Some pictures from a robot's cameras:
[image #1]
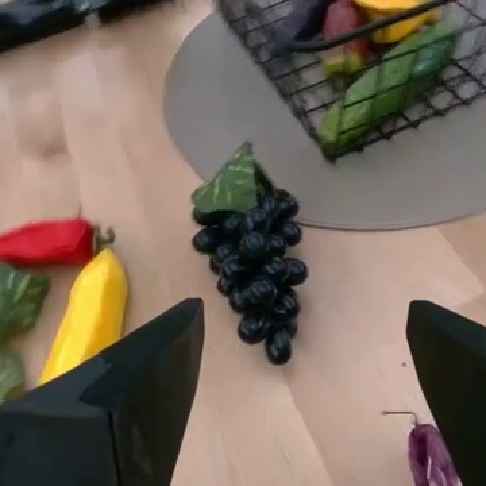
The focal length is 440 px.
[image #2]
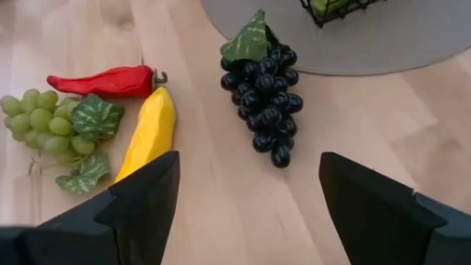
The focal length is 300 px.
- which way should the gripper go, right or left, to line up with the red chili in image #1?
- left
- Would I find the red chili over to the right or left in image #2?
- left
